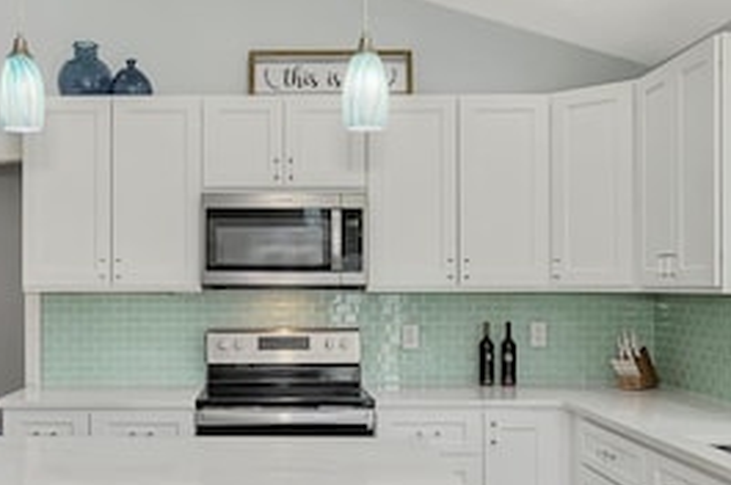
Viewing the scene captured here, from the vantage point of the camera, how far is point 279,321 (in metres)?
4.57

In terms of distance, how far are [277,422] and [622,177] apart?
1.83 m

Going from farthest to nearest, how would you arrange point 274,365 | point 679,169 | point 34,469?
point 274,365
point 679,169
point 34,469

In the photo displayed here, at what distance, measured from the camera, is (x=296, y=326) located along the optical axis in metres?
4.56

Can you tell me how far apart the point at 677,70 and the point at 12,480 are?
2.88 meters

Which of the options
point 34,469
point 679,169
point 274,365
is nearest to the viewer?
point 34,469

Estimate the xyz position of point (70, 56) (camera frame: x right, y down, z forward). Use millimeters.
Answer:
(-1445, -908, 4489)

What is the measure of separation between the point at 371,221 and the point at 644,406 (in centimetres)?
137

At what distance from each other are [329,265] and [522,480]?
124 centimetres

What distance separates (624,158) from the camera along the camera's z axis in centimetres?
428

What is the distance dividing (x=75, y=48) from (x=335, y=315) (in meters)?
1.76

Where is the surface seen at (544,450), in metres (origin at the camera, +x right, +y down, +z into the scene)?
(0.75, 0.90, 4.15)

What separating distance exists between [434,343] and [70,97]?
81.9 inches

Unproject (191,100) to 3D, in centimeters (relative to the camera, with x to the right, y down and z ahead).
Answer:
(-79, -64, 421)

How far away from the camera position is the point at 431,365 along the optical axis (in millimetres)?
4649

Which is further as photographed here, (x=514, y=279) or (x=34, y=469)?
(x=514, y=279)

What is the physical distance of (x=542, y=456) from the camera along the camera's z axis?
4.14 m

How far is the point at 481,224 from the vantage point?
4.38 meters

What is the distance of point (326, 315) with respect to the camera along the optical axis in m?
4.58

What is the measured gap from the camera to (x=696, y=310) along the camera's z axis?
434 centimetres

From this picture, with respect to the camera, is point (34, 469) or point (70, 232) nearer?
point (34, 469)

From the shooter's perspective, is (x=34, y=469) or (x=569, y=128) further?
(x=569, y=128)

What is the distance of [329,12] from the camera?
4612mm
